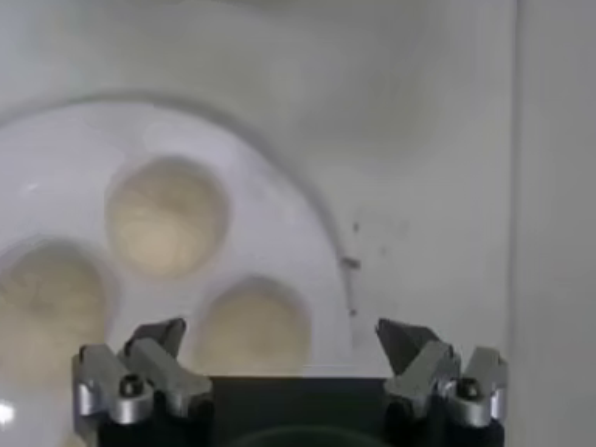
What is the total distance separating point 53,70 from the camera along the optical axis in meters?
0.340

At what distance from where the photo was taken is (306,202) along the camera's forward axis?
365mm

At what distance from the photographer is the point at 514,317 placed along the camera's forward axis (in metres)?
0.426

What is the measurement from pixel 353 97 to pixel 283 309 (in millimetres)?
175

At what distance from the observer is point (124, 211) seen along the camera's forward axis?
13.39 inches

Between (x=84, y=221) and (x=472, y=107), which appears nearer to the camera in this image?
(x=84, y=221)

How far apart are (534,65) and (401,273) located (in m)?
0.227

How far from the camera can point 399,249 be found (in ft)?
1.323

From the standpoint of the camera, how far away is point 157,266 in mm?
345

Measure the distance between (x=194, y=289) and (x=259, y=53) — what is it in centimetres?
18.5

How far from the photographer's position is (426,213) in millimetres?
414

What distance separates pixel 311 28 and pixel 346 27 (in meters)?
0.031

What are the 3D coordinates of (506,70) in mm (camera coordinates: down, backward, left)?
(-133, -450, -180)

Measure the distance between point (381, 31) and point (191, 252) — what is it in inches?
9.34

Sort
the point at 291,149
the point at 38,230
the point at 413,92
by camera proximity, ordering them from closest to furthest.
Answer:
the point at 38,230, the point at 291,149, the point at 413,92

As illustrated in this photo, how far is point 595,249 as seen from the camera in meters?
0.398

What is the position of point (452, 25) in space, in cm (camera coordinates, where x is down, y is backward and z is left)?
(-16.9, -43.9, -13.1)

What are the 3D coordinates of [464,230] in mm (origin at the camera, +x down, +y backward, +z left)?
(5, -422, -134)

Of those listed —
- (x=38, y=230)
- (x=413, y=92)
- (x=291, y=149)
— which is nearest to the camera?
(x=38, y=230)

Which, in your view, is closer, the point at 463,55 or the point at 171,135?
the point at 171,135

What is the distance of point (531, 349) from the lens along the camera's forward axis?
0.428 m

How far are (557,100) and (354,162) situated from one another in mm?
196

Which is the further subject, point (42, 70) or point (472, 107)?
point (472, 107)
